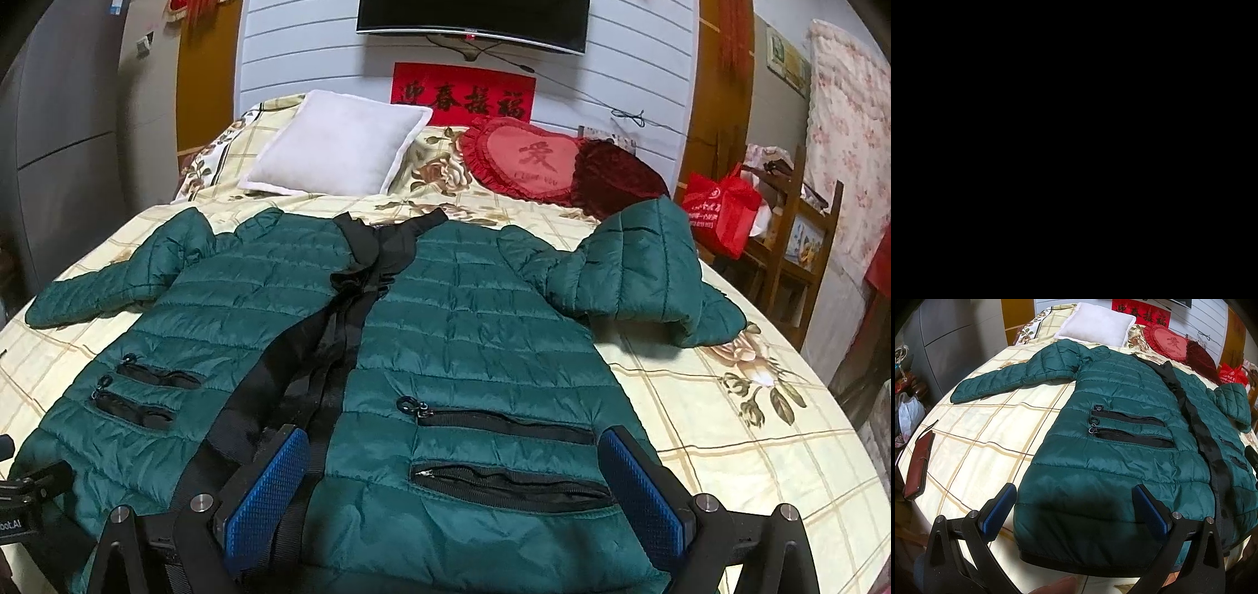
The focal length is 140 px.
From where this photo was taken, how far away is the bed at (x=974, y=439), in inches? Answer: 7.2
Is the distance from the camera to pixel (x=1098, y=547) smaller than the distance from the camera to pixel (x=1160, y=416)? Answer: Yes
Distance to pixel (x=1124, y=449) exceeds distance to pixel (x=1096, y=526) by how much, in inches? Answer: 1.7
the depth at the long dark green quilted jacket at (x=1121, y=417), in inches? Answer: 6.6
